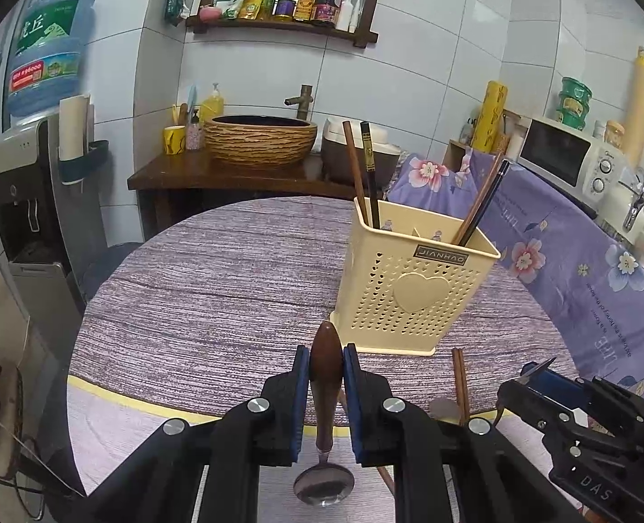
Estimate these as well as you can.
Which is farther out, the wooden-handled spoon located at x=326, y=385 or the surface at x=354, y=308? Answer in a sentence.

Between the surface at x=354, y=308 and the wooden-handled spoon located at x=326, y=385, the one that lies farther from the camera is the surface at x=354, y=308.

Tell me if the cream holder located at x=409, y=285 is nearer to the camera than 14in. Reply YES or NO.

YES

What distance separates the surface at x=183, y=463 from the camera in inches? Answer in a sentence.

In this image, the depth of the surface at x=183, y=463 is roughly 2.1in.

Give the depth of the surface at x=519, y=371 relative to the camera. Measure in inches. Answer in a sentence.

By my estimate, the surface at x=519, y=371 is 11.8in from the camera.

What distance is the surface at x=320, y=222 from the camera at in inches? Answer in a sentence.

The depth of the surface at x=320, y=222 is 21.7in.

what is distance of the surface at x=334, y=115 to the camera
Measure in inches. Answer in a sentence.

The z-distance from the camera to the surface at x=334, y=115 is 43.0in.

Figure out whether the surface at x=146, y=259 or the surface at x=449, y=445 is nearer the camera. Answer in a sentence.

Of the surface at x=449, y=445 and the surface at x=146, y=259, the lower depth value goes to the surface at x=449, y=445.

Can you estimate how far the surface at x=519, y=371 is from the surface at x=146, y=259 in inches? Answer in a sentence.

The direct distance between the surface at x=146, y=259 and the surface at x=519, y=371 works out to 22.8in.

